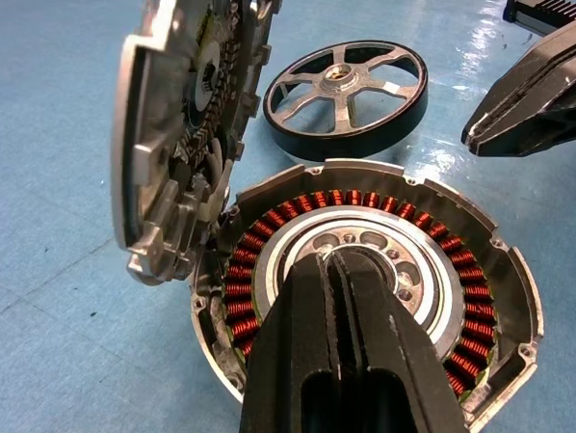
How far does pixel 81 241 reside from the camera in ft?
0.509

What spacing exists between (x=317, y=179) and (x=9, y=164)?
0.157m

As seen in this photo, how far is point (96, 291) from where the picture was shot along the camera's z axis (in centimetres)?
13.9

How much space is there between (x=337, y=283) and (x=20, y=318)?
11.6 centimetres

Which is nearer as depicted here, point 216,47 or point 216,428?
point 216,47

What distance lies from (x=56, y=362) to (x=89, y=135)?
0.417 ft

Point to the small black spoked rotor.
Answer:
(348, 94)

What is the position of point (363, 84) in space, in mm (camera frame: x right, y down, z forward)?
(37, -64, 184)

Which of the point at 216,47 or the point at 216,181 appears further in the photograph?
the point at 216,181

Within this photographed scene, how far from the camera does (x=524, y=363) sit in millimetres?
90

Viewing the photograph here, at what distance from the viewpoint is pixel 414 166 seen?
19.2 cm

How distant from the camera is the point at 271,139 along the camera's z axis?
20.4cm

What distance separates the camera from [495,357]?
9.9 centimetres

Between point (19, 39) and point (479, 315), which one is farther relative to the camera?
point (19, 39)

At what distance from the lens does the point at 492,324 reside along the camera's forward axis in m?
0.104

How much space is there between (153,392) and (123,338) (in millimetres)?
22

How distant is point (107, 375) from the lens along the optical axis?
0.119 m

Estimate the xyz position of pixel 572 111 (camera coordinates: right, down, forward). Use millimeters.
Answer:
(86, -32, 113)
